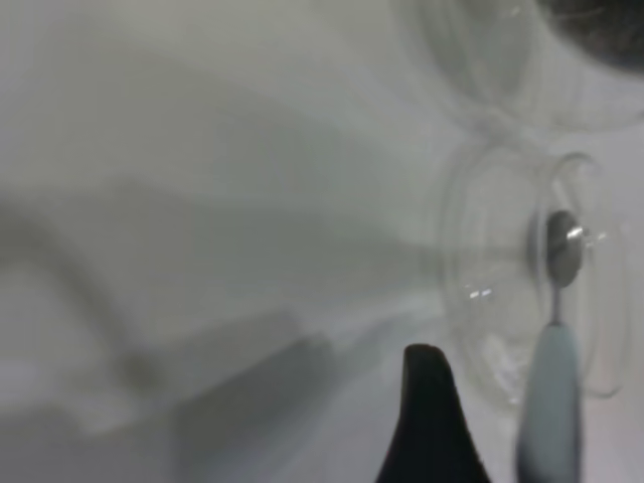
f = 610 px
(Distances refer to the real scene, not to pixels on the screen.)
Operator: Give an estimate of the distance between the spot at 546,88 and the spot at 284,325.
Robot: Approximately 0.160 m
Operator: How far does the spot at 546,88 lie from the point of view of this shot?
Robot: Approximately 0.235 m
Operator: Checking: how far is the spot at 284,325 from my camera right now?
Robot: Approximately 0.129 m
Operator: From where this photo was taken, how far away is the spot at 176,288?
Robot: Approximately 0.111 m
